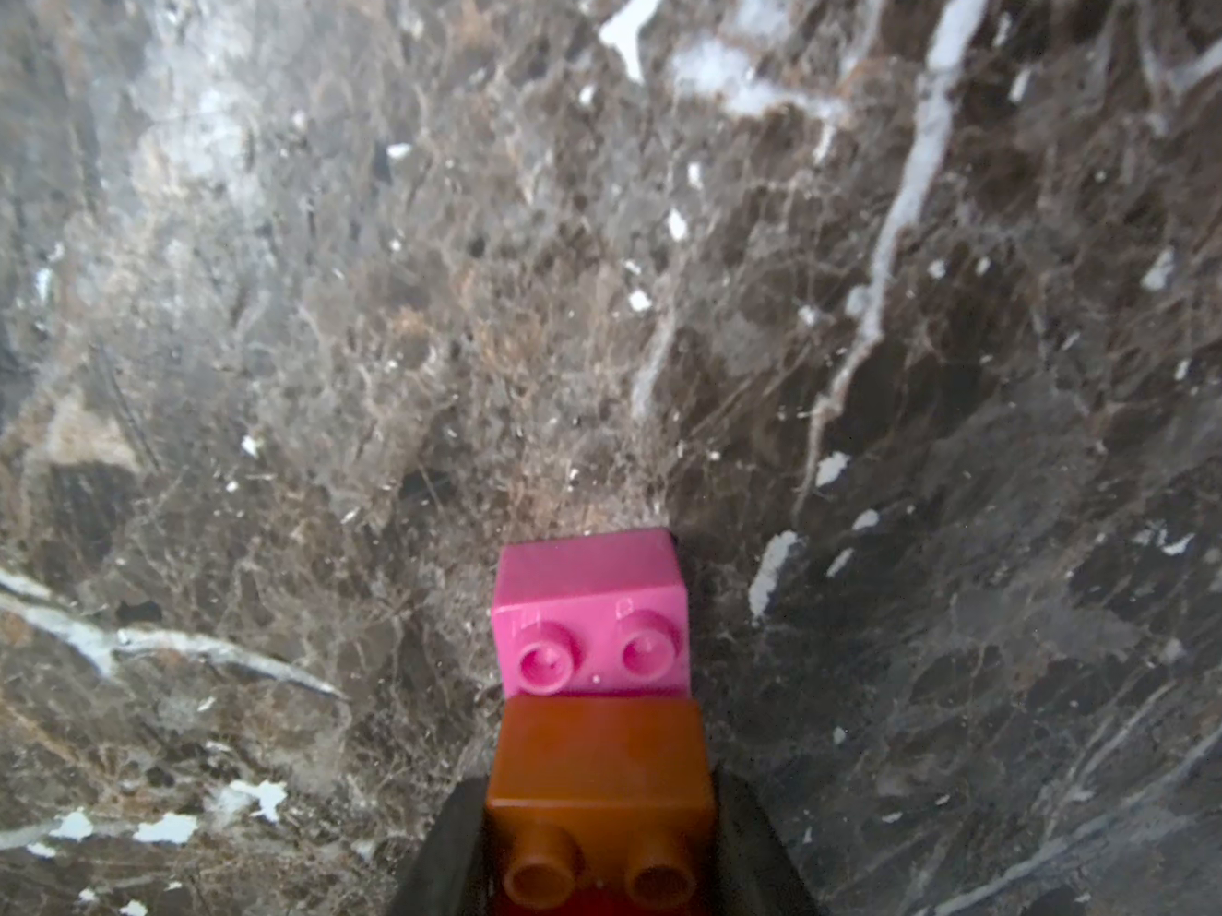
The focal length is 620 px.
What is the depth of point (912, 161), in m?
0.096
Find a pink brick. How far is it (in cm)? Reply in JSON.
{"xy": [588, 599], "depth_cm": 9.9}
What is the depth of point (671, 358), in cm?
10.6
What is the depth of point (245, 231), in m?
0.096
